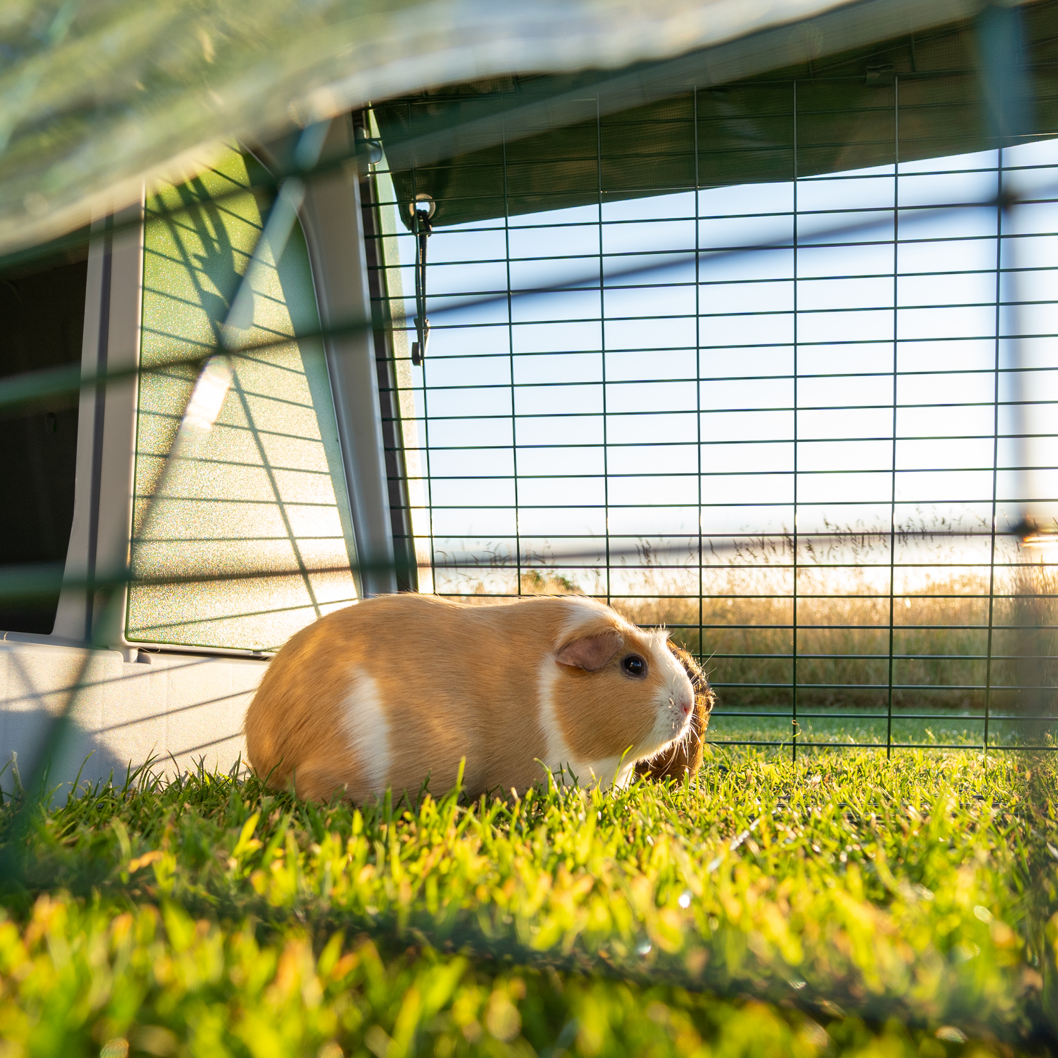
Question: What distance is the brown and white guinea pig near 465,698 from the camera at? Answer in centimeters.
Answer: Approx. 56.5 centimeters.

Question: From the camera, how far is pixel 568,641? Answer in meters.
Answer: Approx. 0.593 meters.

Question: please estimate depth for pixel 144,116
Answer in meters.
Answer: Approx. 0.391 meters.

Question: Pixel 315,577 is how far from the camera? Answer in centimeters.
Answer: Approx. 82.8 centimeters.

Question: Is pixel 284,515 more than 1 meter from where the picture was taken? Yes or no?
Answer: No.

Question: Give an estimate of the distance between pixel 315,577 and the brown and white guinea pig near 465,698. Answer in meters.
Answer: Approx. 0.297 meters.

